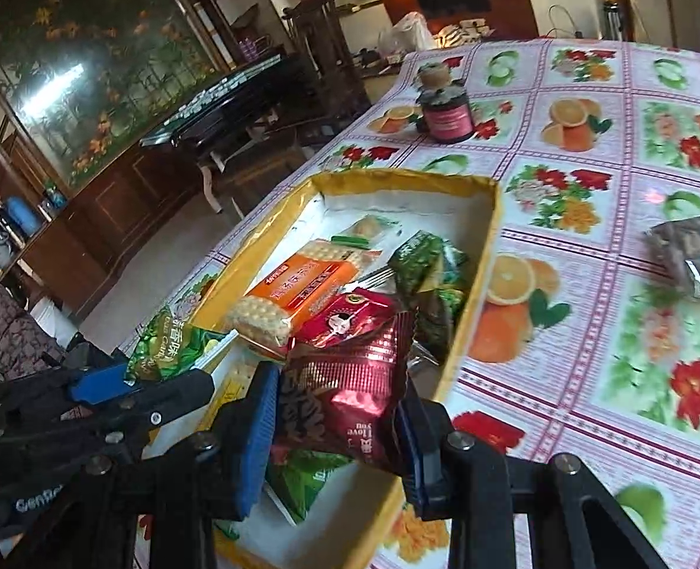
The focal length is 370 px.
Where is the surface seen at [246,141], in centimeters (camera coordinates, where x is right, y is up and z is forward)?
(-56.7, 78.8, 185.3)

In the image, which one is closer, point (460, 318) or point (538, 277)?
point (460, 318)

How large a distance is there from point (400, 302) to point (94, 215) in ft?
9.223

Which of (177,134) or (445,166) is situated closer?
(445,166)

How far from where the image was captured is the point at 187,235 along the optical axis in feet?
7.510

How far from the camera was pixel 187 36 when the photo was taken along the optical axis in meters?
2.400

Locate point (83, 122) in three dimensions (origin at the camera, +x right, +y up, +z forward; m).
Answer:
(-2.002, 1.227, 2.016)

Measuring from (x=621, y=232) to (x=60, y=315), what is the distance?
9.287 ft

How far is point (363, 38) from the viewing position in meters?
2.376

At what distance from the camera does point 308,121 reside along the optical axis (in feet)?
4.974

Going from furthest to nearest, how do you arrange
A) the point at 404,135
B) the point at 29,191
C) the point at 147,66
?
the point at 147,66 → the point at 29,191 → the point at 404,135

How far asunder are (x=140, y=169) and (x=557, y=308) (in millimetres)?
2954

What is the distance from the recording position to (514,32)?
171.5 centimetres

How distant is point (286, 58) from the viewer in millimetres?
1574

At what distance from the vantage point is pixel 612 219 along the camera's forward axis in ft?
0.737

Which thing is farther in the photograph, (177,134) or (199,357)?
(177,134)

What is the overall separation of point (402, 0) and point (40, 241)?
3.056 meters

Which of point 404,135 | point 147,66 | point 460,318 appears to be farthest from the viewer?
point 147,66

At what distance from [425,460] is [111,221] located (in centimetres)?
294.1

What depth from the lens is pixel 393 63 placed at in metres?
2.102

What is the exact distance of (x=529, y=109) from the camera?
0.349 metres

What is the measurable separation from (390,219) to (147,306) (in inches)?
77.59

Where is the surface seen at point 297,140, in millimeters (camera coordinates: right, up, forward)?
(-229, 645, 1539)
